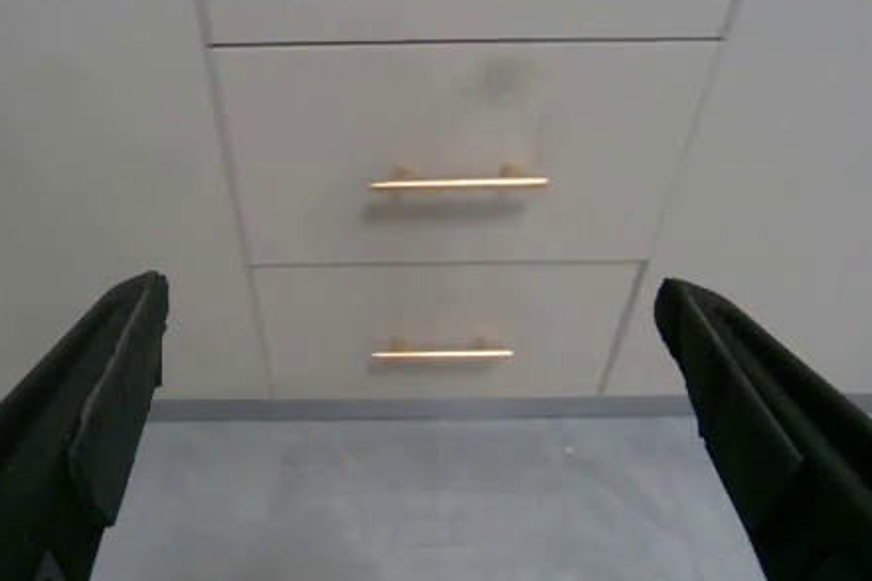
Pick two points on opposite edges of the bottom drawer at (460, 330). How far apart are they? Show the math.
Actual size ≈ 41.2 cm
Opposite edges: (266, 333), (616, 329)
Size in pixels = sqrt((616 - 266)^2 + (333 - 329)^2) = 350 px
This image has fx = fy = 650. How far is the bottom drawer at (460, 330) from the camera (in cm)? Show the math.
Distance from the camera = focal length * actual size / size in pixels = 650 * 41.2 / 350 = 76.5 cm
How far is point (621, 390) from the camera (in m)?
0.852
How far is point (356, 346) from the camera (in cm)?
77.7
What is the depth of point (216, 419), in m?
0.902
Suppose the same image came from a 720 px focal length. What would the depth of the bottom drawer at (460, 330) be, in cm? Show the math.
Distance from the camera = focal length * actual size / size in pixels = 720 * 41.2 / 350 = 84.8 cm
